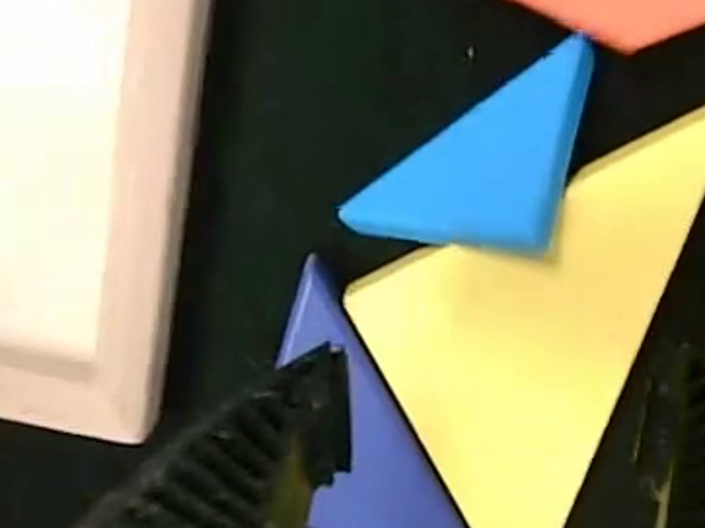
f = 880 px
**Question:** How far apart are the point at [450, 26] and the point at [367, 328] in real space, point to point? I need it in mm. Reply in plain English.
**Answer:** distance from the point at [450, 26] to the point at [367, 328] is roughly 50 millimeters

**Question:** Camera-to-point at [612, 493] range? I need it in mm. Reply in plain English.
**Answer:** In camera coordinates, the point at [612, 493] has a depth of 158 millimeters.

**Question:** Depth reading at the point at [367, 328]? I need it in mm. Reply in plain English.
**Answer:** From the lens, the point at [367, 328] is about 146 millimeters away.

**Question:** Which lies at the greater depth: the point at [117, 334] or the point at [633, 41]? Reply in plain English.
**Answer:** Of the point at [117, 334] and the point at [633, 41], the camera is farther from the point at [117, 334].

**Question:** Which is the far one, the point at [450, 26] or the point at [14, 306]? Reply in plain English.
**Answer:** Of the pair the point at [450, 26] and the point at [14, 306], the one farther out is the point at [14, 306].

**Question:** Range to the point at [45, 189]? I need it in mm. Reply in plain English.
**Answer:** By my estimate, the point at [45, 189] is 150 millimeters from the camera.

